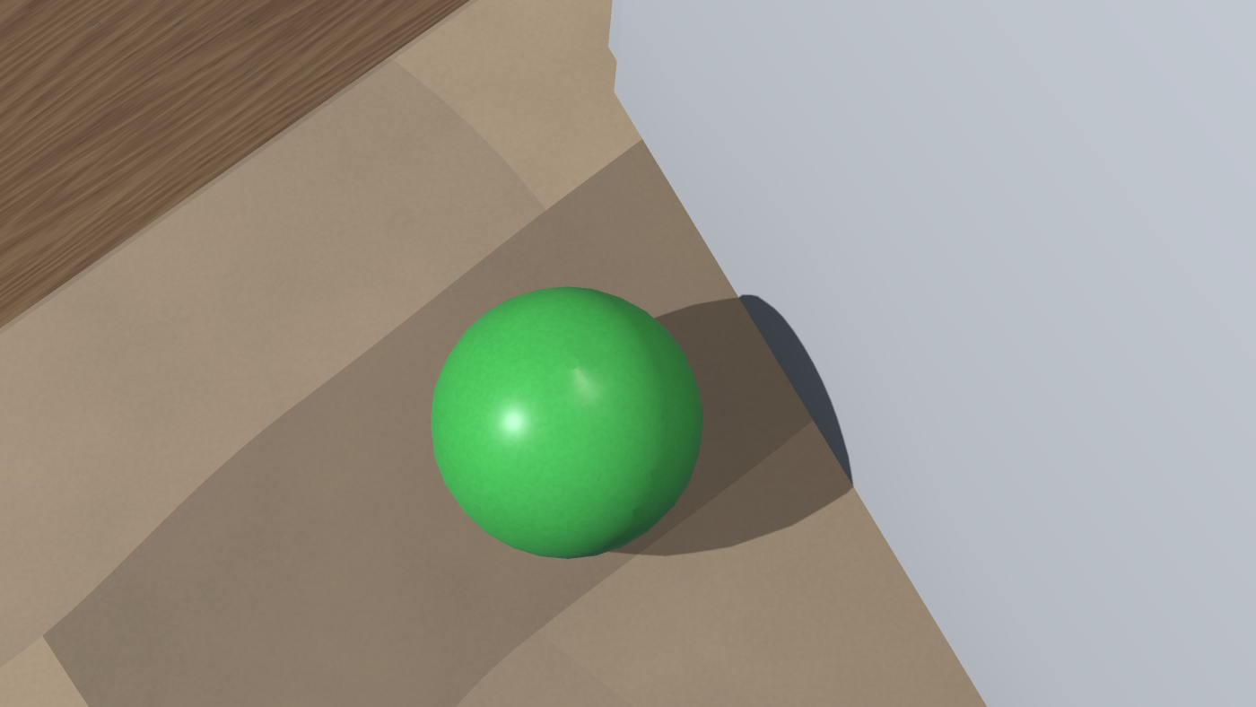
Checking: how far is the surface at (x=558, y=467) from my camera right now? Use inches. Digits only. 15.5
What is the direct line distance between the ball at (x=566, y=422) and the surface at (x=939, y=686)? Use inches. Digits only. 3.1
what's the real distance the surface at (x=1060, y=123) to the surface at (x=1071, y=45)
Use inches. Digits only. 0.5
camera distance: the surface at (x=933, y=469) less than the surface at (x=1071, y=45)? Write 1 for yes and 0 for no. 0
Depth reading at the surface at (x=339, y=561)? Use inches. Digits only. 16.8
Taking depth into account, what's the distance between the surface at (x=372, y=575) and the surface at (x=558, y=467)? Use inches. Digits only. 1.8
